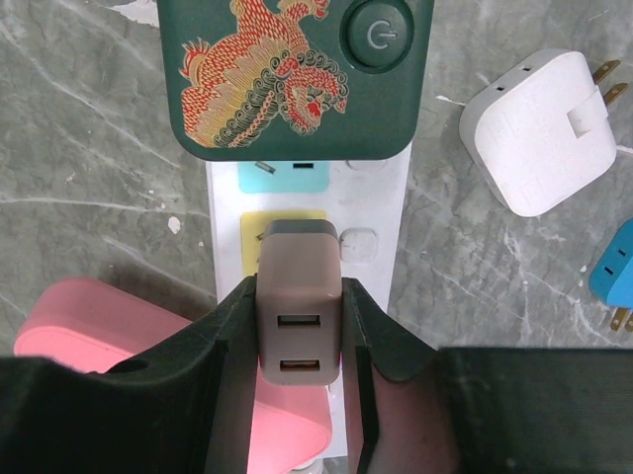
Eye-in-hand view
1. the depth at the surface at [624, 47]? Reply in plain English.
7.3 inches.
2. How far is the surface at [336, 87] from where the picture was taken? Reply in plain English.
Estimated at 3.6 inches.
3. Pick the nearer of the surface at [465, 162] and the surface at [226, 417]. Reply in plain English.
The surface at [226, 417] is the nearer one.
